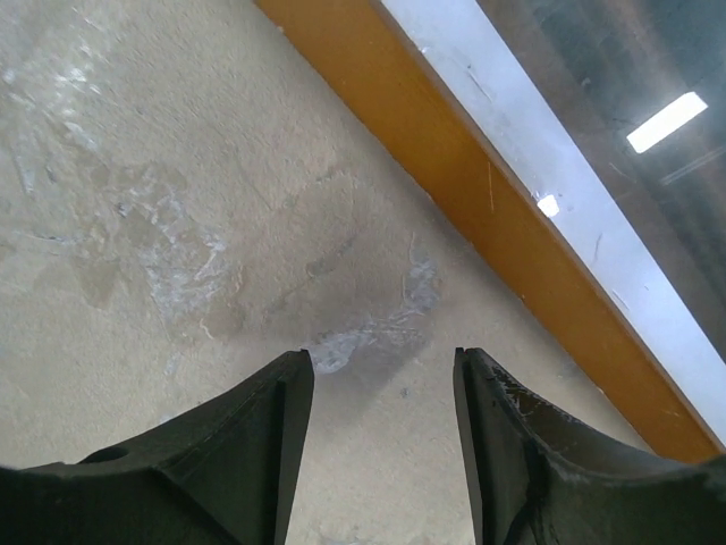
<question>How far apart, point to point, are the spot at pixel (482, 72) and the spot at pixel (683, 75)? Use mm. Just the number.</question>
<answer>59</answer>
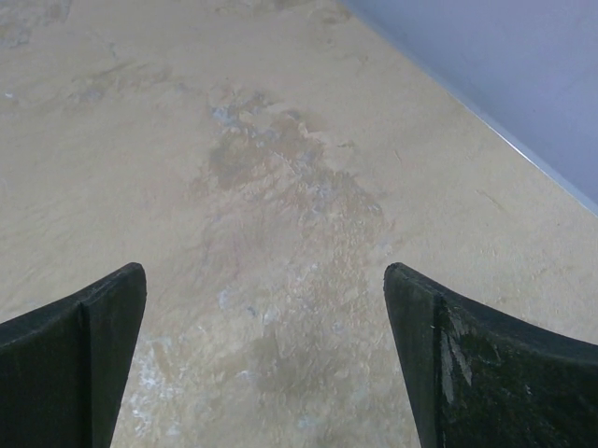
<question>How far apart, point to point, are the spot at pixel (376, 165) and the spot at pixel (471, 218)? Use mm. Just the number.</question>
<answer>67</answer>
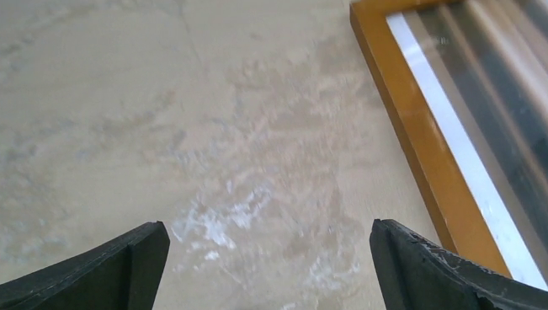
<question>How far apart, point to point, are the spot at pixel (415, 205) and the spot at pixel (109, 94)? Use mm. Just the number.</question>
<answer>250</answer>
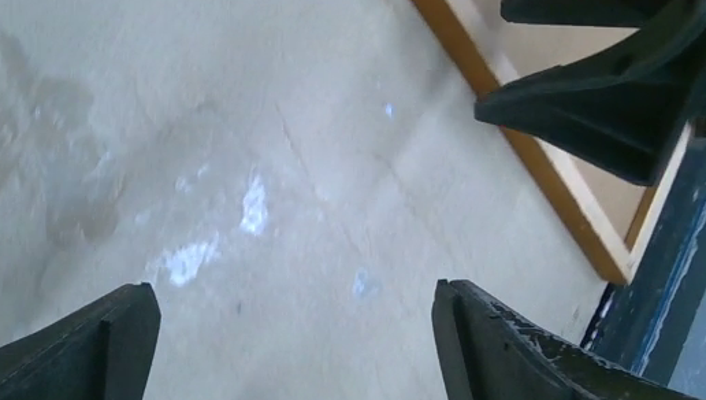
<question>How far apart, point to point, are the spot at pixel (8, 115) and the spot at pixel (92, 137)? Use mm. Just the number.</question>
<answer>27</answer>
